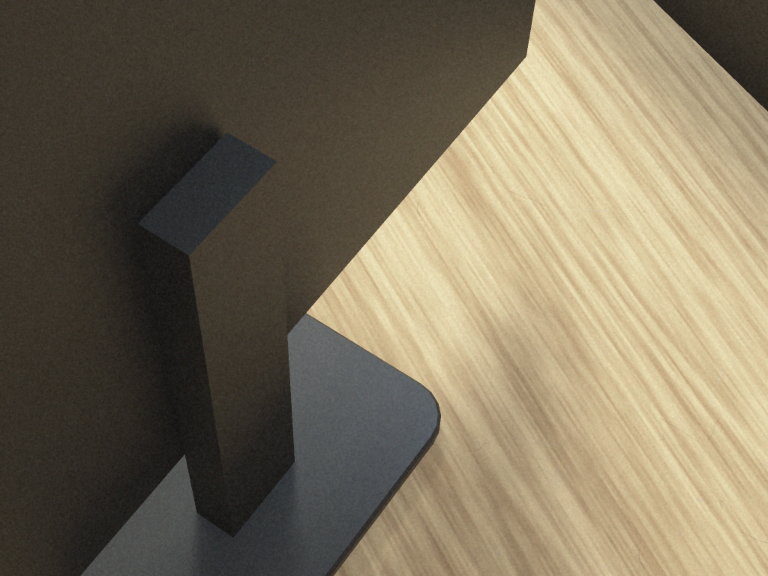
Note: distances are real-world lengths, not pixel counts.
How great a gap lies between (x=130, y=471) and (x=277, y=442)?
3.95 inches

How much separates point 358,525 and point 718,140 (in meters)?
0.362

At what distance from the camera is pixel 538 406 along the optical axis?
0.822 meters

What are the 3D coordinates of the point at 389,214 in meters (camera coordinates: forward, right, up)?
(0.795, 0.003, 0.041)

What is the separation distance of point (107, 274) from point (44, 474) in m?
0.099

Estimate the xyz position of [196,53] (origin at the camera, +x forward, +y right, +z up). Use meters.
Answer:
(0.517, -0.068, 0.085)

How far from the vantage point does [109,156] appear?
0.502 metres

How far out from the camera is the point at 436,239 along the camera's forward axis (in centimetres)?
88.3

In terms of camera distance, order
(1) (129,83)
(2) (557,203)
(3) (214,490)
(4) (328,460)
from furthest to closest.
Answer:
1. (2) (557,203)
2. (4) (328,460)
3. (3) (214,490)
4. (1) (129,83)

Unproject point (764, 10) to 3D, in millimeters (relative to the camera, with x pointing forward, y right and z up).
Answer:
(900, 241, 175)

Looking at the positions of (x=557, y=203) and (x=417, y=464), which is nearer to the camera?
(x=417, y=464)

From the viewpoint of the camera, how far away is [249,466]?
0.724 meters

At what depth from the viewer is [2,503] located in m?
0.569

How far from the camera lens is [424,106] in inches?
29.66

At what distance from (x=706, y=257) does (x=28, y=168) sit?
0.524 m

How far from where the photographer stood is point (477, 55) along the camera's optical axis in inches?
30.88

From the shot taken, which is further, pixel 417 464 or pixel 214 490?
pixel 417 464

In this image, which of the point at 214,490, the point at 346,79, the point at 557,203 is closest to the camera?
the point at 346,79

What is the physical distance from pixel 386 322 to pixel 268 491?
0.134 m

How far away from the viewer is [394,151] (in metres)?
0.749

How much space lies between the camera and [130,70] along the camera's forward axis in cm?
48.5

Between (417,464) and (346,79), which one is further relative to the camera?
(417,464)

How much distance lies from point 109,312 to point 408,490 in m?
0.278
